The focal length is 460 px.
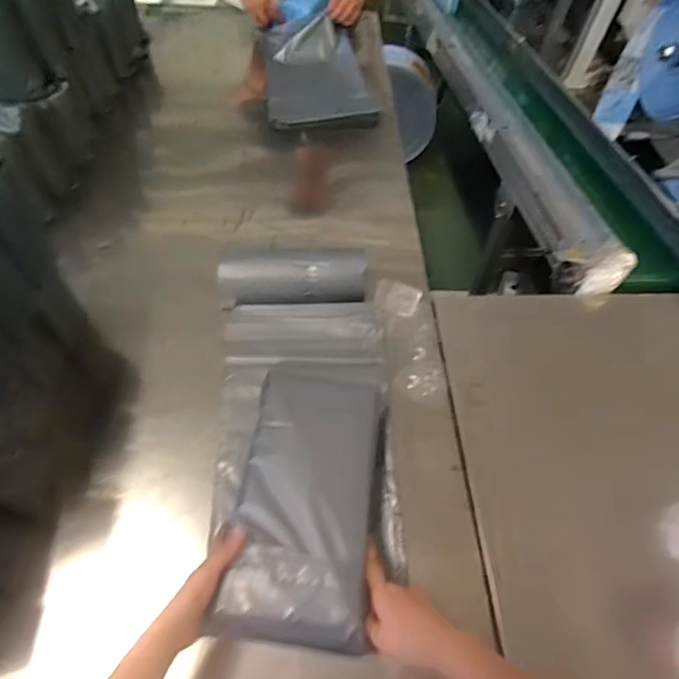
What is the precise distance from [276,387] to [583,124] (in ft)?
3.36

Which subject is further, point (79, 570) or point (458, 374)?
point (458, 374)

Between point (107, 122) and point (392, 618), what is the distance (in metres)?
1.09

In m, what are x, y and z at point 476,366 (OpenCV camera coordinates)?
(0.287, 0.056, 0.974)

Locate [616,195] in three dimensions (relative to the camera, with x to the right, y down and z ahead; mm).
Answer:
(620, -321, 1034)

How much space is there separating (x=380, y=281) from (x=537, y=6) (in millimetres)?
1761

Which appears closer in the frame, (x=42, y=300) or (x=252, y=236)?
(x=42, y=300)

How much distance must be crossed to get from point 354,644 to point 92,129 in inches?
40.90

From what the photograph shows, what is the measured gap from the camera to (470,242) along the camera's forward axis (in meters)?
2.12

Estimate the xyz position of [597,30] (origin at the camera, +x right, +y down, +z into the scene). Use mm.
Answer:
(1008, -1209, 1811)

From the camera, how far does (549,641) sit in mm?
566

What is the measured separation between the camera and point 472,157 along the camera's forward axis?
76.26 inches

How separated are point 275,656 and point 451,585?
0.25m

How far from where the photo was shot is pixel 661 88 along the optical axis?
65.25 inches

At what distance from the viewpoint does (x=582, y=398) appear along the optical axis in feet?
3.05

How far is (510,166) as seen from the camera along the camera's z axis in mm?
1152

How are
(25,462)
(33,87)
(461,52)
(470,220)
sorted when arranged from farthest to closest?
(470,220), (461,52), (33,87), (25,462)

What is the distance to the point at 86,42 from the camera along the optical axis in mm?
904

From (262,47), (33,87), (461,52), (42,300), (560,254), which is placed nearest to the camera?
(42,300)

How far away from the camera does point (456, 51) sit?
142.1 centimetres

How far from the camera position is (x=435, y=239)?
2169mm

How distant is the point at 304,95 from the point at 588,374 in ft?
3.15

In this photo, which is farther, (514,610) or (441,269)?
(441,269)
